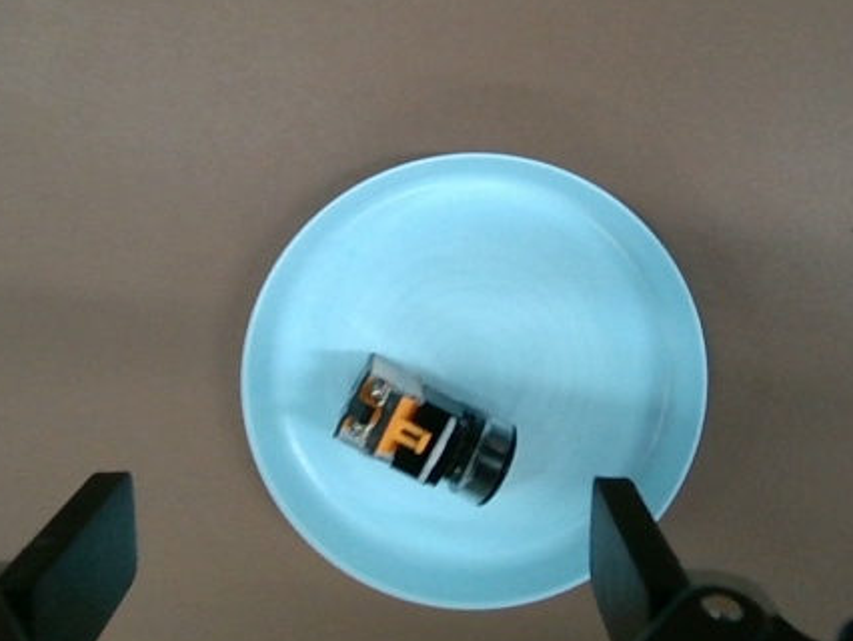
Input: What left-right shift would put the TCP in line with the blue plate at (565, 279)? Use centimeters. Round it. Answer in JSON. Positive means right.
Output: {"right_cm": 7}
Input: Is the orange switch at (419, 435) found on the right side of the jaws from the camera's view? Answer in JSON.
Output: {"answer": true}
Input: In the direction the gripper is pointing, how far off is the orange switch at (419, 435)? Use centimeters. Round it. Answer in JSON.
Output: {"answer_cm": 13}
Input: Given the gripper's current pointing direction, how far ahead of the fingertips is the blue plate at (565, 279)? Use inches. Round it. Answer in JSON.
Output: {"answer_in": 6}
